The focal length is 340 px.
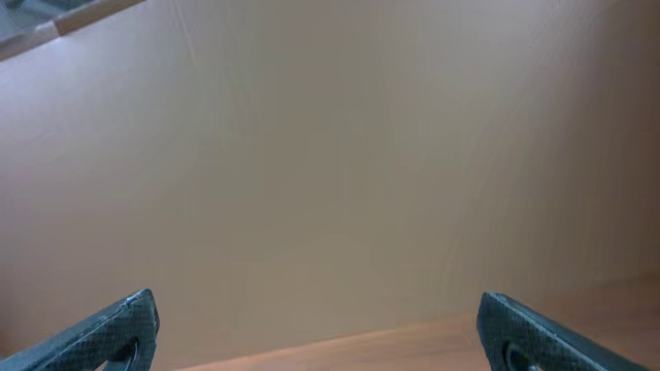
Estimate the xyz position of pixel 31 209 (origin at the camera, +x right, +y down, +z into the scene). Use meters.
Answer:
(-0.656, 0.057, 0.735)

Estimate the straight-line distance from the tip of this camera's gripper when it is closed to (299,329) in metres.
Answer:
0.654

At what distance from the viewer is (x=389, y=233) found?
62.2 cm

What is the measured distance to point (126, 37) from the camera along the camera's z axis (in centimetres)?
62.7

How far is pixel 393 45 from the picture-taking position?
21.78 inches

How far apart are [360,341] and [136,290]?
0.499 meters

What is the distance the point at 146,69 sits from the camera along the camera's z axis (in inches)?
24.89

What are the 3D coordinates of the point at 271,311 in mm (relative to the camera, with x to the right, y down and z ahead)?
(-114, 265, 692)

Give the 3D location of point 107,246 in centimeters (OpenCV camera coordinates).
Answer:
(-47.8, 13.7, 72.3)

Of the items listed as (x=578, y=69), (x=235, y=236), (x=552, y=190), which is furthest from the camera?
(x=235, y=236)

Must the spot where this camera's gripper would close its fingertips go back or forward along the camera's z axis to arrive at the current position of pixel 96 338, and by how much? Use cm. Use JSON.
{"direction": "back", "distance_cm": 2.6}

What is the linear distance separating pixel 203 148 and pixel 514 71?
56.3 cm

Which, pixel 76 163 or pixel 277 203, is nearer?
pixel 277 203

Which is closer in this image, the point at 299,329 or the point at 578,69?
the point at 578,69

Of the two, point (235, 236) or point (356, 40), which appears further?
point (235, 236)

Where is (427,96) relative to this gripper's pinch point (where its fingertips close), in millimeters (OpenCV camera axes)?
(170, -183, 469)

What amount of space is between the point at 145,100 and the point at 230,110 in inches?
6.89

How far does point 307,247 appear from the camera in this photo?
2.139 feet

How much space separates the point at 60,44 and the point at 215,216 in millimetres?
455

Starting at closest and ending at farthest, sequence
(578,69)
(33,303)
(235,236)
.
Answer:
(578,69), (235,236), (33,303)

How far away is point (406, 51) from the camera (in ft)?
1.812

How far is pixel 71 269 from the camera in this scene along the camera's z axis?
751 millimetres

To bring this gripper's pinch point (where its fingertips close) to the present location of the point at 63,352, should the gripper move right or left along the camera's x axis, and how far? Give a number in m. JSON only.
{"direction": "left", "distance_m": 0.048}

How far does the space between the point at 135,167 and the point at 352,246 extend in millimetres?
464

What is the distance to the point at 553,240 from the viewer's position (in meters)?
0.582

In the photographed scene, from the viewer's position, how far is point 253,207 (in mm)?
653

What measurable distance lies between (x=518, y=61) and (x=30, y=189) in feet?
3.274
